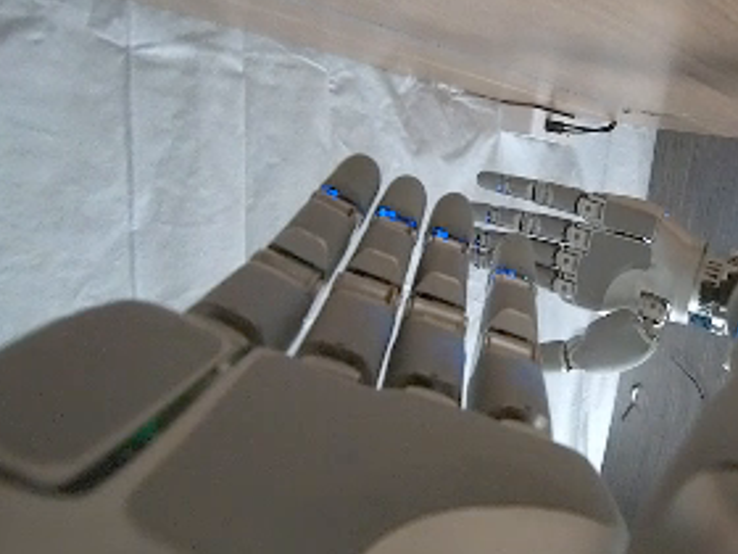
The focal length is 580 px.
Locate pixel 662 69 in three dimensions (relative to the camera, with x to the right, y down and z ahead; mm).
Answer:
(214, -141, 384)

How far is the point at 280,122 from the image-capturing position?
0.73 m

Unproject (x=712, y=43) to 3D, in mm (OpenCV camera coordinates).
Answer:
(188, -120, 283)

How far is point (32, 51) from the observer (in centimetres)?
59.4

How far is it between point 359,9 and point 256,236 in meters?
0.38

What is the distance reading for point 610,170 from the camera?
114.6cm

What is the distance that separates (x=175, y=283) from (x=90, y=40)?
235 mm

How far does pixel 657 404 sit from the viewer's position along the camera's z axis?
1.95 meters

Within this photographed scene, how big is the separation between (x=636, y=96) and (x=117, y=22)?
0.51 metres

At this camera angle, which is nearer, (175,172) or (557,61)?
(557,61)

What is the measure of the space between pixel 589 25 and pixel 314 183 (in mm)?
500

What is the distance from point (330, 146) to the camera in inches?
30.46

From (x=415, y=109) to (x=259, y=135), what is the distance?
230 mm

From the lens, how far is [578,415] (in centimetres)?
121.2

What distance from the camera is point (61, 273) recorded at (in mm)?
648

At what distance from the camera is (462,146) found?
896 millimetres

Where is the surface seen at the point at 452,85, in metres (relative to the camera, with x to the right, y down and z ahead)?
(0.124, -0.259, 0.840)

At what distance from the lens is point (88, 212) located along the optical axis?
0.65m

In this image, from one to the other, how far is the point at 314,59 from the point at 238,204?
18.6 centimetres
